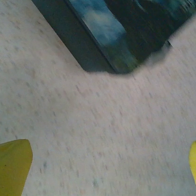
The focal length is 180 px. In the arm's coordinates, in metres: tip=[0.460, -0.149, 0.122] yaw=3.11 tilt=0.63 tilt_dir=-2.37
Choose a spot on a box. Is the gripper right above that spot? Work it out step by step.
Box: pixel (130, 13)
Spot straight below the gripper: (63, 113)
Error right in the picture ≈ 0.032 m
Error up in the picture ≈ 0.084 m
Picture right, in the arm's axes = (cos(yaw), sin(yaw)) = (cos(3.11), sin(3.11)) = (-1.000, 0.032)
Picture up, in the arm's axes = (-sin(yaw), cos(yaw)) = (-0.032, -1.000)
Move = error right × picture right + error up × picture up = 0.032 × (-1.000, 0.032) + 0.084 × (-0.032, -1.000) = (-0.035, -0.083) m
Target = tip + move = (0.460, -0.149) + (-0.035, -0.083) = (0.425, -0.232) m
Length of the move = √((-0.035)² + (-0.083)²) = 0.090 m
Lined up (within 0.02 m)? 0.090 ≥ 0.02, so no
